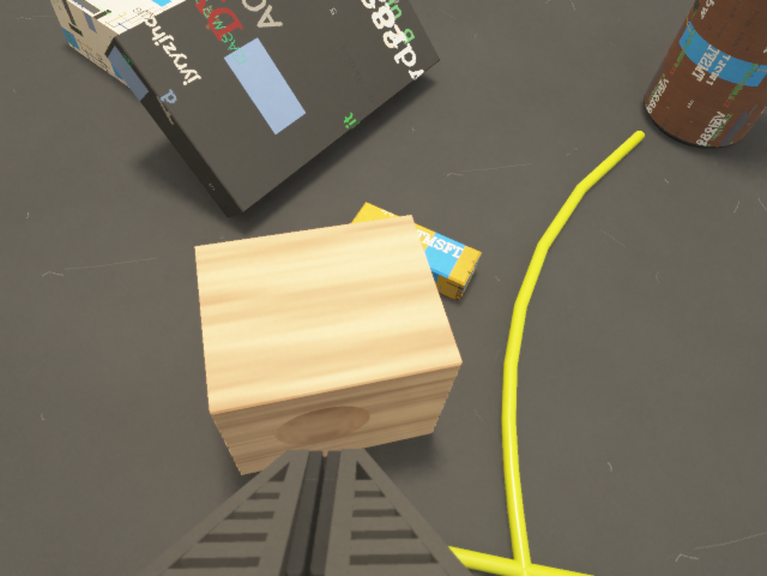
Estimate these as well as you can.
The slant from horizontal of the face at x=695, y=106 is 90 degrees.
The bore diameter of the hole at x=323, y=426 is 2.8 cm.
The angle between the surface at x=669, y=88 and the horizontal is 90 degrees.
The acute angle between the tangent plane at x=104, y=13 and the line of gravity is 90 degrees.
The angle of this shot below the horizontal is 57 degrees.
